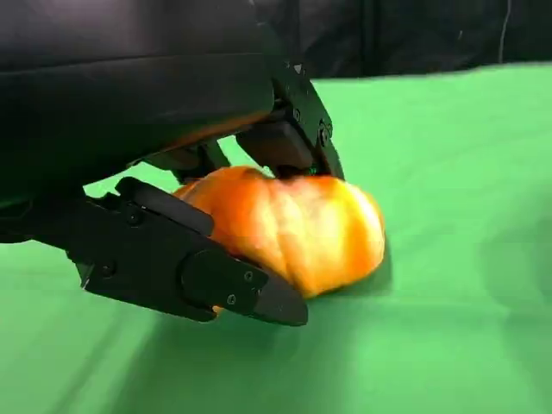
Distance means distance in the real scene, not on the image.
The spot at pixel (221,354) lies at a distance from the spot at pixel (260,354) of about 0.6 inches.
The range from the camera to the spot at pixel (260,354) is 5.2 inches.
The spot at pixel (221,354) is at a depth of 5.4 inches.
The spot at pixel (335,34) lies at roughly 27.4 inches from the camera.
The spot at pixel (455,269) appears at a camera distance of 6.0 inches.
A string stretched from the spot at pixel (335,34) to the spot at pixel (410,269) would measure 26.2 inches.
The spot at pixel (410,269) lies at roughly 6.2 inches from the camera.
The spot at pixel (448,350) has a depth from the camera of 4.8 inches.
